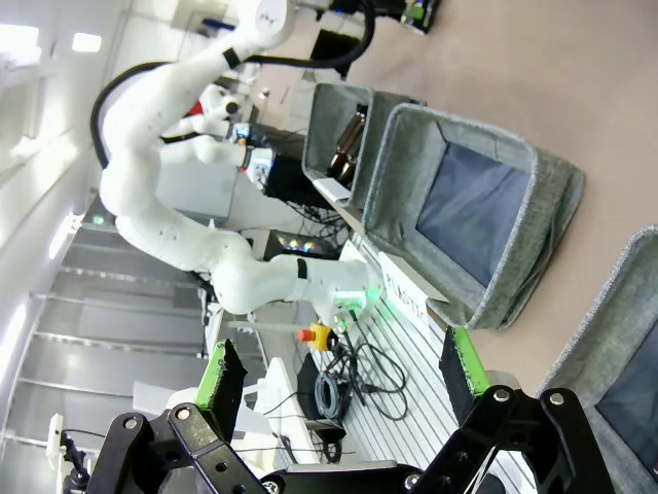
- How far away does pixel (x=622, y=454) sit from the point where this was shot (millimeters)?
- 249 millimeters.
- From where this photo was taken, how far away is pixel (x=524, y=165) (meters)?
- 0.416 meters.
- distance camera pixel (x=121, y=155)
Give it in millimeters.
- 573 millimeters.
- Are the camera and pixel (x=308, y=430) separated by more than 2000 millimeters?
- No.
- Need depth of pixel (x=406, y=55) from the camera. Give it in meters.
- 0.698 meters.
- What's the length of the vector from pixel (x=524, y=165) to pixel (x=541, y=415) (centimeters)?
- 40.7 centimeters.
